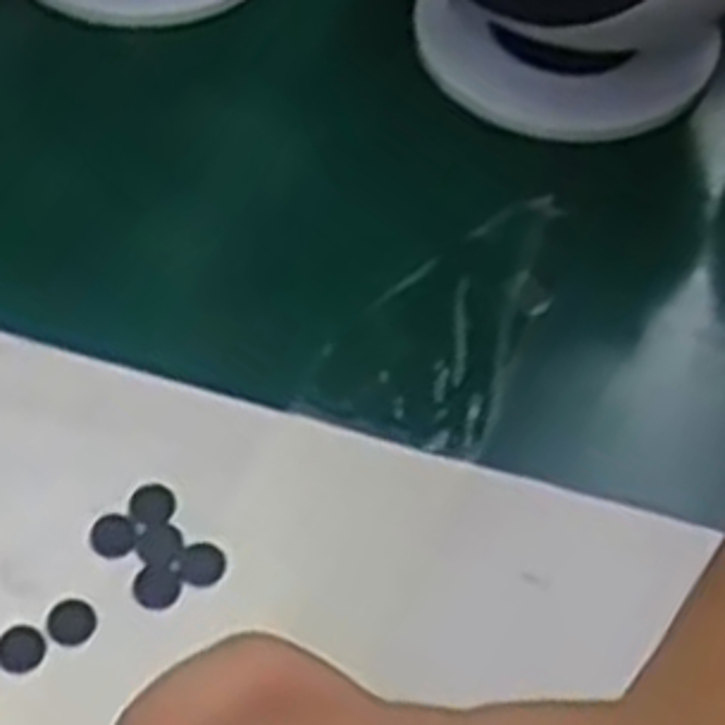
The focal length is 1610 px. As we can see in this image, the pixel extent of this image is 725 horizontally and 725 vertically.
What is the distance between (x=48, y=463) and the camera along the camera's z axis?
1.197ft

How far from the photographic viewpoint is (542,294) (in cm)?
40.5

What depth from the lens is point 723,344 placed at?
427mm

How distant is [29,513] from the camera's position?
355 millimetres

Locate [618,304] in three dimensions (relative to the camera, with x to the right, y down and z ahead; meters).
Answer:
(0.067, -0.015, 0.421)

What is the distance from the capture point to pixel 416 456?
373mm

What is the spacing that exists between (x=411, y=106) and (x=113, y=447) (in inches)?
5.71

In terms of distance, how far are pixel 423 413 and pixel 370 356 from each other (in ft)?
0.066

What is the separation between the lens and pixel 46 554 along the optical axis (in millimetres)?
348

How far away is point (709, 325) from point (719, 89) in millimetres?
84

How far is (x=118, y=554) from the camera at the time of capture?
34.9 cm

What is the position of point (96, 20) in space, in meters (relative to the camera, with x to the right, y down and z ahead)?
(-0.078, -0.101, 0.469)

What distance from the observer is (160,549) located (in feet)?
1.150

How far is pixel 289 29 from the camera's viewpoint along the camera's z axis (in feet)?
1.488

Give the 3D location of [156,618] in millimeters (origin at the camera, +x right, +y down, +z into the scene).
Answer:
(-44, 54, 340)

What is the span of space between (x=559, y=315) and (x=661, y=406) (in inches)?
1.34
